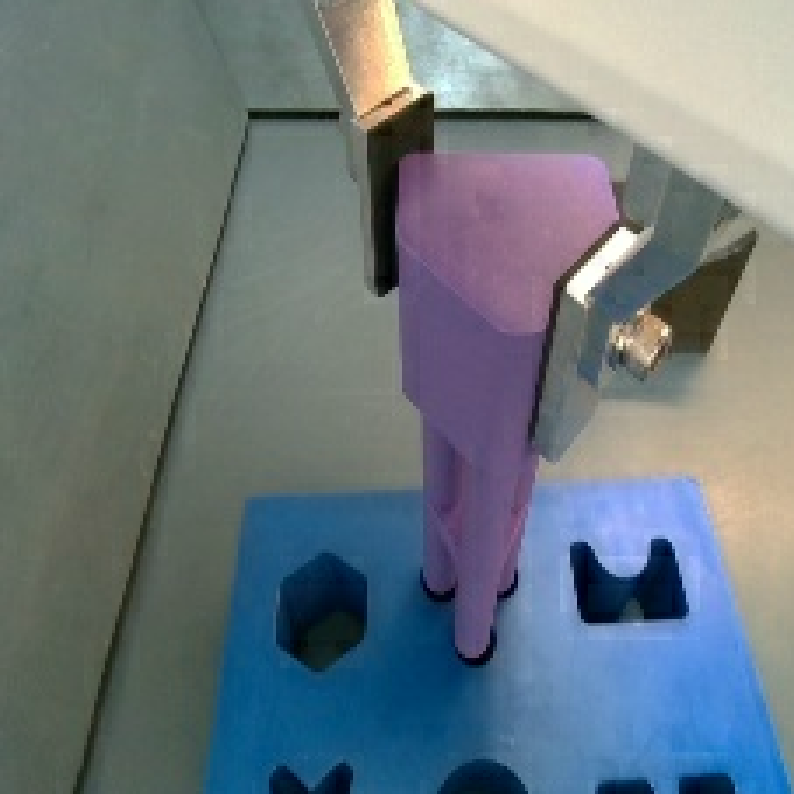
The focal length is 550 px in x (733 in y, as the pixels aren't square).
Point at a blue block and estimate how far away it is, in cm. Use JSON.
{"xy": [659, 725], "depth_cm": 22.2}
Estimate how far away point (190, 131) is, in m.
0.432
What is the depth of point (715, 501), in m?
0.330
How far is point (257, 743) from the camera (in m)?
0.217
